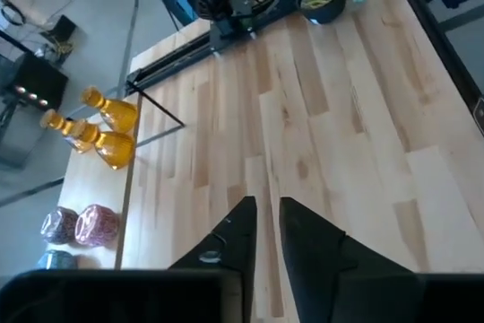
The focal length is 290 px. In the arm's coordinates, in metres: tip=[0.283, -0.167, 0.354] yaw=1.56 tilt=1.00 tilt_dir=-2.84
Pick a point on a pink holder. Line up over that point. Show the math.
Pink holder: pixel (99, 221)
Spot straight below the gripper: (366, 313)
Offset right in the picture ≈ -0.326 m
Offset up in the picture ≈ 0.120 m
Picture right, in the arm's axes = (cos(yaw), sin(yaw)) = (cos(1.56), sin(1.56)) = (0.011, 1.000)
Picture up, in the arm's axes = (-sin(yaw), cos(yaw)) = (-1.000, 0.011)
Move = offset right * picture right + offset up * picture up = -0.326 * (0.011, 1.000) + 0.120 * (-1.000, 0.011) = (-0.124, -0.325) m
Goal = tip + move = (0.283, -0.167) + (-0.124, -0.325) = (0.159, -0.492) m
Length of the move = sqrt((-0.124)^2 + (-0.325)^2) = 0.348 m
Already lined up (within 0.02 m)? 0.348 >= 0.02, so no
